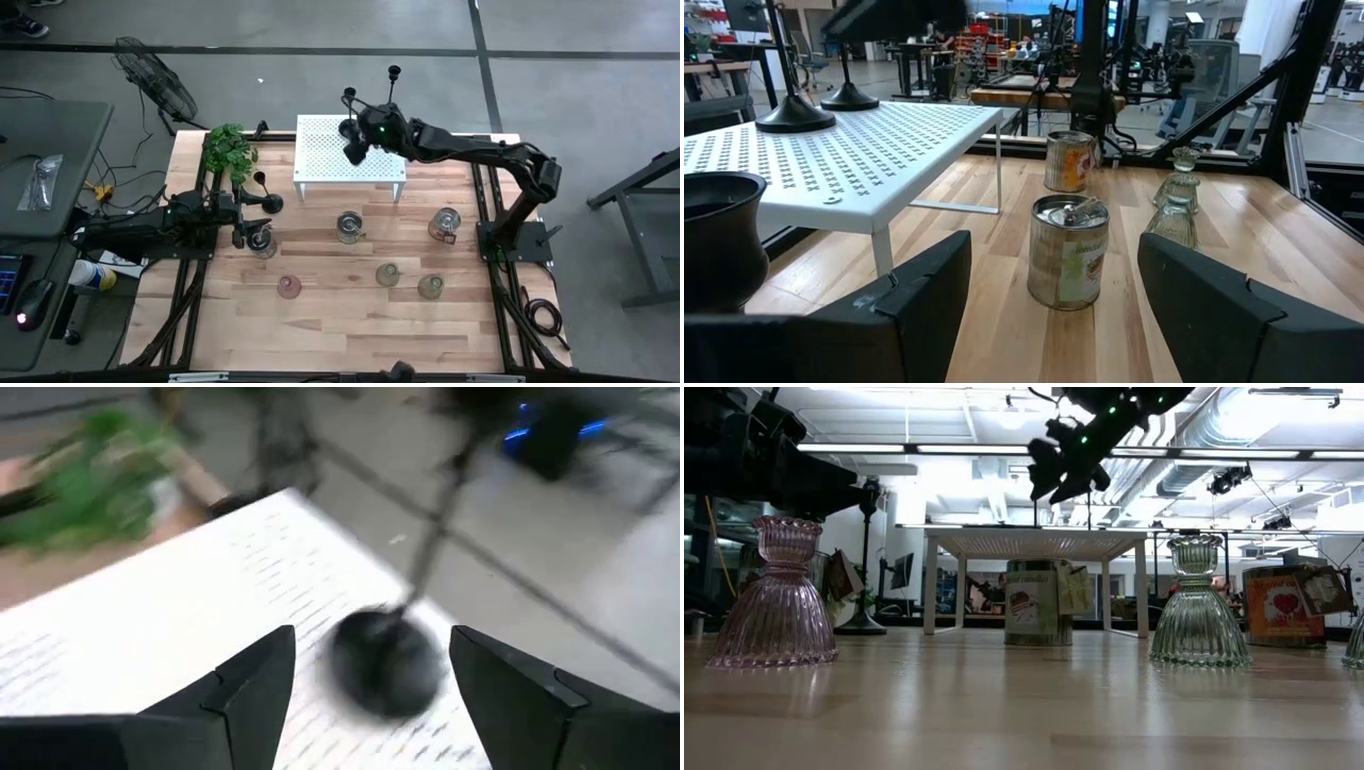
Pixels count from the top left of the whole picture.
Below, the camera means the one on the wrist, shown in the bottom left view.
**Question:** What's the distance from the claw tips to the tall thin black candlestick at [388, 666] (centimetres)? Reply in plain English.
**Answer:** The tall thin black candlestick at [388, 666] is 8.7 cm away.

